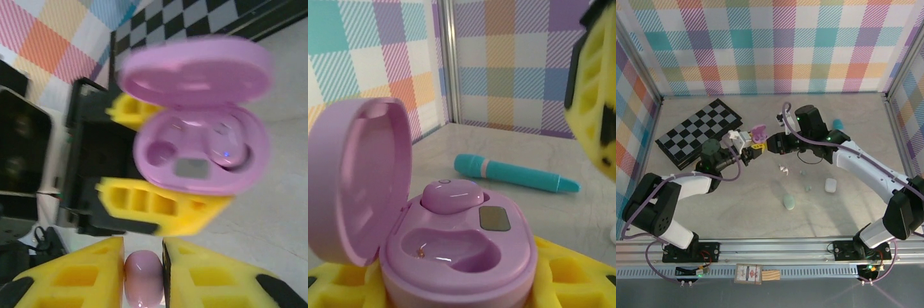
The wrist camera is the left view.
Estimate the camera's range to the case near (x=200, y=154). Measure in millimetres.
about 112 millimetres
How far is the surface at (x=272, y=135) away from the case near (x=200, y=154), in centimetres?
about 24.2 centimetres
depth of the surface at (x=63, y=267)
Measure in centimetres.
about 6.7 centimetres
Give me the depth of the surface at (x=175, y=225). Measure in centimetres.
about 11.7 centimetres
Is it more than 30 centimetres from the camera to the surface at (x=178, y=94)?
no
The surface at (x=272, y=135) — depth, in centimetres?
about 31.7 centimetres
